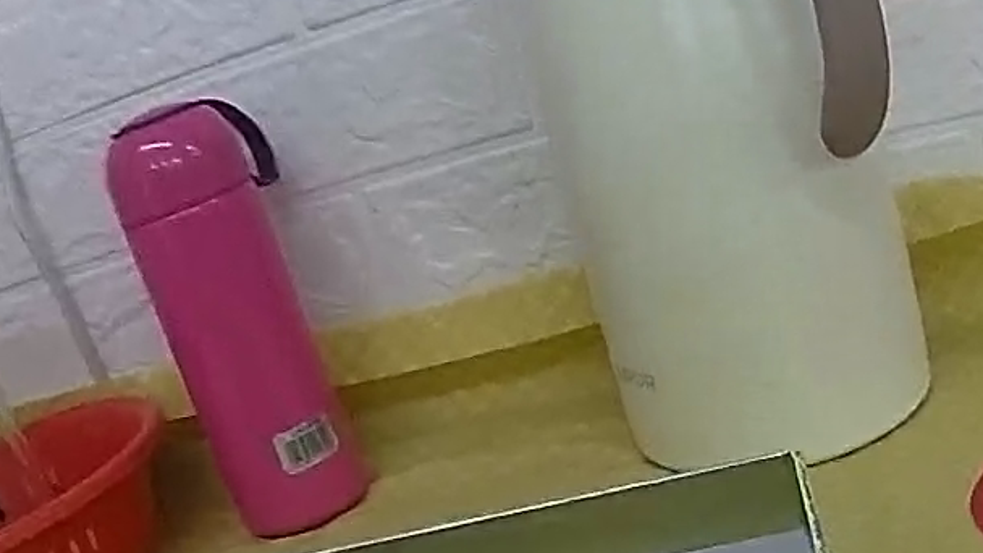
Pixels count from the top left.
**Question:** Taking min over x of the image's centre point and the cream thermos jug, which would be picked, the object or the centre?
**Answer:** the centre

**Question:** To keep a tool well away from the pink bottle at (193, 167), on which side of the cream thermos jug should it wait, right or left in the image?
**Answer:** right

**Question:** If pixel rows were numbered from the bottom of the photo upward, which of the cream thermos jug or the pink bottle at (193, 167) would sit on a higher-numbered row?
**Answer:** the cream thermos jug

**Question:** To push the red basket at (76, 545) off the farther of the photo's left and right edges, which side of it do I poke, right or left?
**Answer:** left

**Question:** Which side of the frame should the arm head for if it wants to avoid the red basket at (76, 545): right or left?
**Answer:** right

